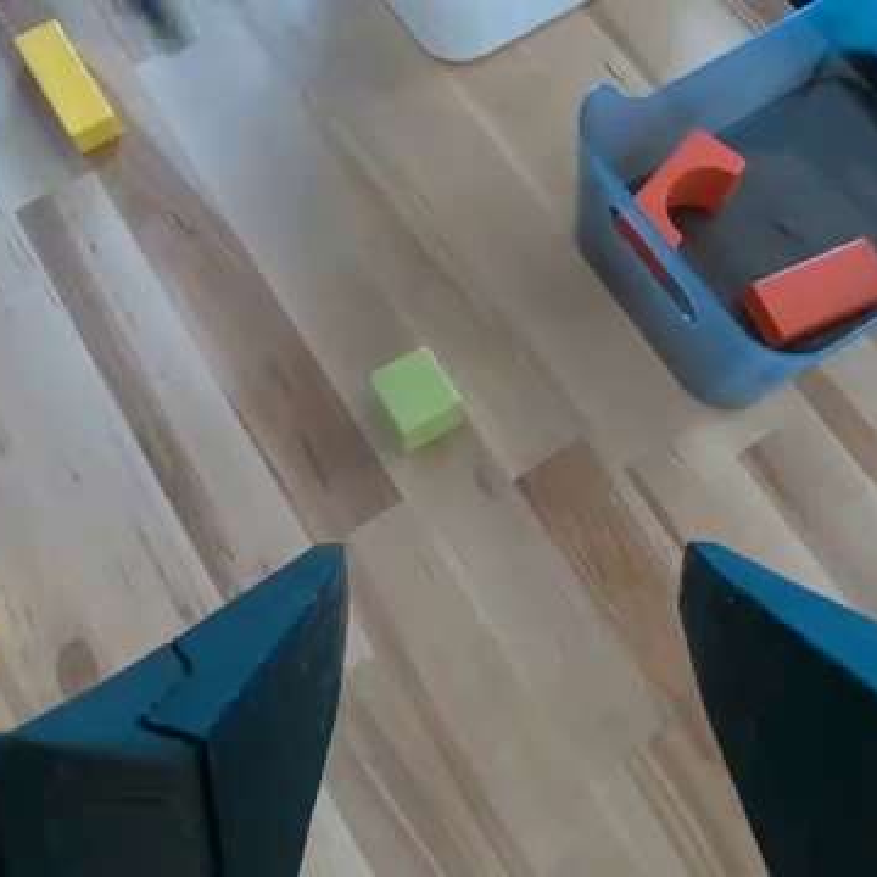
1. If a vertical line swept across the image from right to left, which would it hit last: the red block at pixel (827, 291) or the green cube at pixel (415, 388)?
the green cube
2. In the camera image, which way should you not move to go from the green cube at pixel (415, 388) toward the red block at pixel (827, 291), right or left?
left
